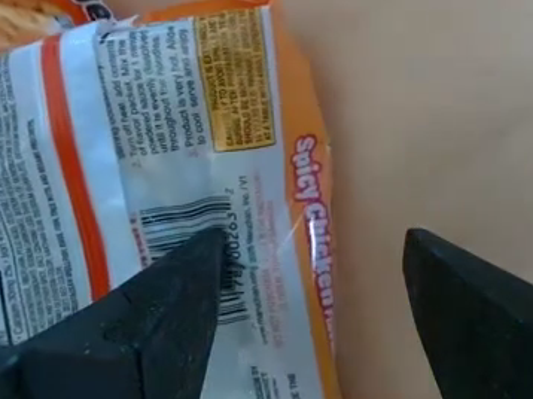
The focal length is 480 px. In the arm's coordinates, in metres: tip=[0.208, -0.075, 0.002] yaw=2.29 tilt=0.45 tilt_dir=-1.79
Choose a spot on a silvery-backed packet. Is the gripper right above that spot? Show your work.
Silvery-backed packet: pixel (97, 173)
Going straight down, the gripper lands at: (311, 246)
Gap right in the image ≈ -0.048 m
Gap up in the image ≈ 0.017 m
Image right, in the arm's axes = (cos(yaw), sin(yaw)) = (cos(2.29), sin(2.29)) = (-0.659, 0.752)
Image up, in the arm's axes = (-sin(yaw), cos(yaw)) = (-0.752, -0.659)
Move = gap right * image right + gap up * image up = -0.048 * (-0.659, 0.752) + 0.017 * (-0.752, -0.659) = (0.019, -0.047) m
Goal = tip + move = (0.208, -0.075) + (0.019, -0.047) = (0.227, -0.122) m
Distance to move = sqrt(0.019^2 + (-0.047)^2) = 0.051 m
Lined up (within 0.02 m)? 0.051 >= 0.02, so no
